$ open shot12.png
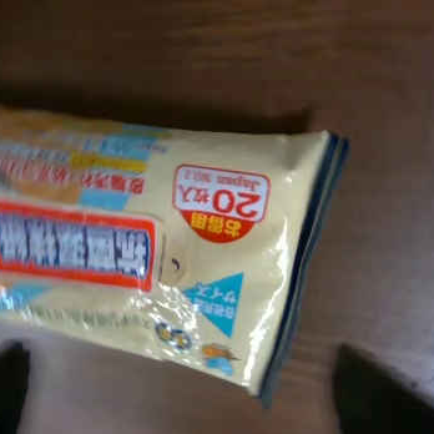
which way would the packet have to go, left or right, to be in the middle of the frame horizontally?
right
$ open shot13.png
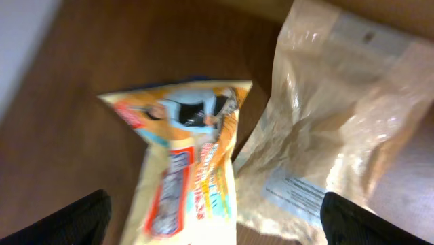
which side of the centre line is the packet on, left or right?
right
